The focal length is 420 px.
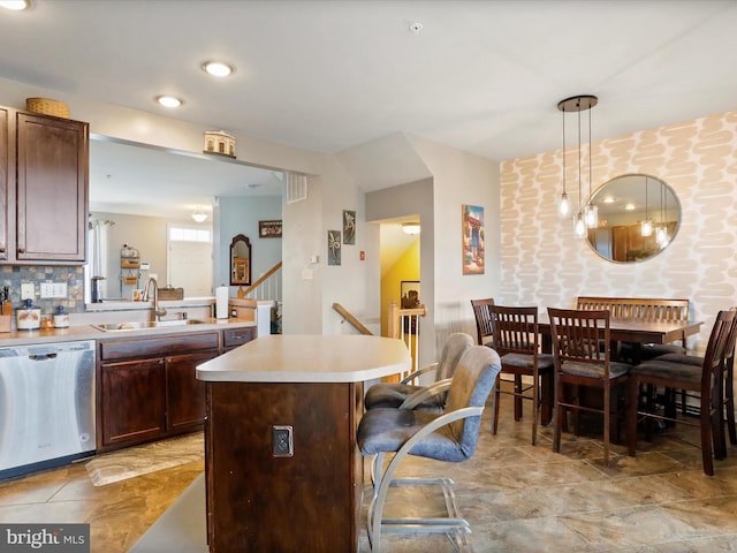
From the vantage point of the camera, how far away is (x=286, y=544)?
1.61 metres

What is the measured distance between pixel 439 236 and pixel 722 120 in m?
2.67

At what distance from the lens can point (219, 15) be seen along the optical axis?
2.21 m

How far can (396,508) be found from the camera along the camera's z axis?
2.27 metres

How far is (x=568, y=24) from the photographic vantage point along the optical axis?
91.5 inches

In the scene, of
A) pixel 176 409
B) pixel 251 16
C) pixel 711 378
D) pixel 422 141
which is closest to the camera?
pixel 251 16

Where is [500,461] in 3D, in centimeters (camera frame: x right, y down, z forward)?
(90, 126, 287)

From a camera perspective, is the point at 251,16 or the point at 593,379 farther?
the point at 593,379

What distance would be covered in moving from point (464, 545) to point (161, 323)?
2902 mm

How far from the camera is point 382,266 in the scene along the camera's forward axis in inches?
296

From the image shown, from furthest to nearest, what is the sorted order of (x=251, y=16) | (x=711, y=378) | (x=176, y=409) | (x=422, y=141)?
(x=422, y=141) → (x=176, y=409) → (x=711, y=378) → (x=251, y=16)

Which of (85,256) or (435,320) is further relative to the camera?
(435,320)

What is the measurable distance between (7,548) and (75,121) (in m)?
2.60

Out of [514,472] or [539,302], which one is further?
[539,302]

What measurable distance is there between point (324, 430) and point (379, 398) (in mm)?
630

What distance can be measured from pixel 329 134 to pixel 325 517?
338cm

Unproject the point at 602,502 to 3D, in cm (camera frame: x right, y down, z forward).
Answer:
(130, 125, 233)

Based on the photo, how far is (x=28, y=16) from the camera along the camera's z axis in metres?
2.21

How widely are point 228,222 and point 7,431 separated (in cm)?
523

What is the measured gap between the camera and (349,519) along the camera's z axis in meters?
1.61

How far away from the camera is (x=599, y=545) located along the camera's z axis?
77.0 inches

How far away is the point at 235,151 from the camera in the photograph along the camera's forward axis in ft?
12.9

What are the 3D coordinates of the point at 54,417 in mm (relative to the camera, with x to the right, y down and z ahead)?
(-2023, 910, 2709)
